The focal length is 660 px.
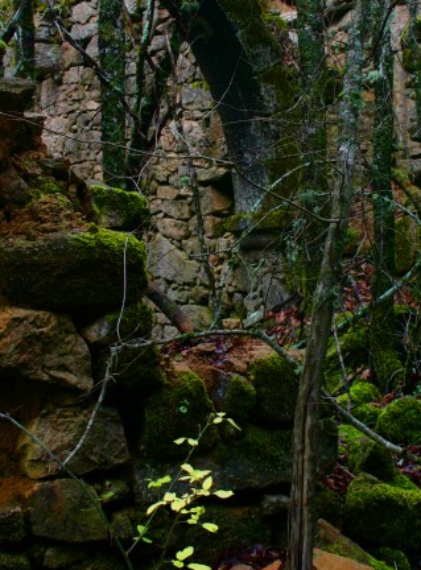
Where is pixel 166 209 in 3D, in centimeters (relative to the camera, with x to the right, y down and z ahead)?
(-53, -92, 812)

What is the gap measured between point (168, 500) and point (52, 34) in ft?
24.9

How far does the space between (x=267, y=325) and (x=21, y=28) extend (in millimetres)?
3512

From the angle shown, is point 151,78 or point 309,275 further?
point 151,78

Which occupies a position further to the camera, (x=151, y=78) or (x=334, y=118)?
(x=151, y=78)

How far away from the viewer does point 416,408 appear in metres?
4.79

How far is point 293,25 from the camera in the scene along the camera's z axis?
24.0 feet

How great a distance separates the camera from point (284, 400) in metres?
3.63

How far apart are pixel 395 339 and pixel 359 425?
2959 millimetres

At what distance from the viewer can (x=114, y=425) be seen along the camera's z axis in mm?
3150

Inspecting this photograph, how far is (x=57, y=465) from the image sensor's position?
9.42 feet

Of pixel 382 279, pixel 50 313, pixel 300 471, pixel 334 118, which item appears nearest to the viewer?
pixel 300 471

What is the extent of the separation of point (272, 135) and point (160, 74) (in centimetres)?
133

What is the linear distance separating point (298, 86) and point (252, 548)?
14.1 feet

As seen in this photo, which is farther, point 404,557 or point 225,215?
point 225,215

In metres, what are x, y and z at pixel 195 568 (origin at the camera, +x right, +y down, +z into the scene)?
(-0.06, 1.11, 2.55)

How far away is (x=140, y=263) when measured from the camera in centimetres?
332

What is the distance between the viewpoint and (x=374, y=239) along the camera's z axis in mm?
5338

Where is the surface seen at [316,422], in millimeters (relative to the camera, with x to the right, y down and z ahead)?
(409, 534, 2501)

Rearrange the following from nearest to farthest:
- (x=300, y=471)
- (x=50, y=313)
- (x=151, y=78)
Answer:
(x=300, y=471) → (x=50, y=313) → (x=151, y=78)

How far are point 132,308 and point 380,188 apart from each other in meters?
2.99

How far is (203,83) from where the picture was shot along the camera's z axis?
7942 millimetres

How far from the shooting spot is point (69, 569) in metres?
2.90
